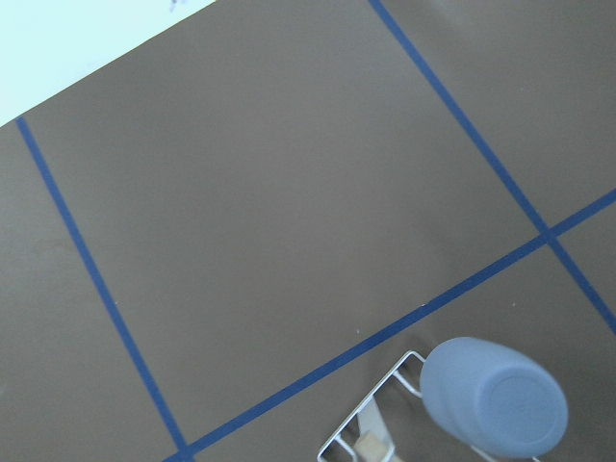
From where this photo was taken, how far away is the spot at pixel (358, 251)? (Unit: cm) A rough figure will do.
44 cm
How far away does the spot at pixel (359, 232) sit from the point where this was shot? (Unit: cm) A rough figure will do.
44 cm
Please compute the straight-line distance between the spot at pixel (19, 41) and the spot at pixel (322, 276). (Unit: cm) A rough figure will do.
56 cm
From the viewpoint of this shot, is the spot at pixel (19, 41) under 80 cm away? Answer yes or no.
yes
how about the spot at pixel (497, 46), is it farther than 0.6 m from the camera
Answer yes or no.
no
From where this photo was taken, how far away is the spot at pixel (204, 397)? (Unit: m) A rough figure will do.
0.43 m
